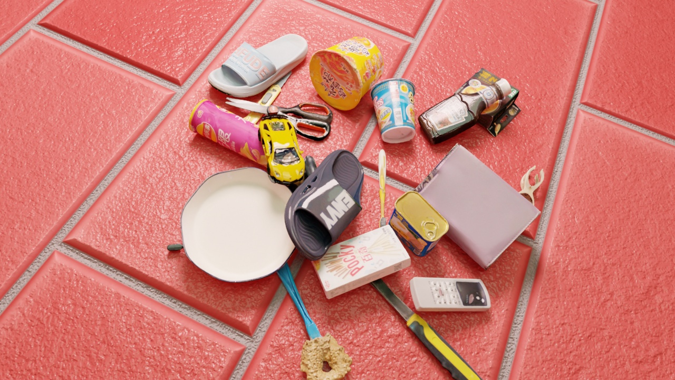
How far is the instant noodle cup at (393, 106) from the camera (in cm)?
101.3
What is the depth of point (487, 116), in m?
1.054
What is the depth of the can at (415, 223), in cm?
89.0
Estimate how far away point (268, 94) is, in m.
1.038
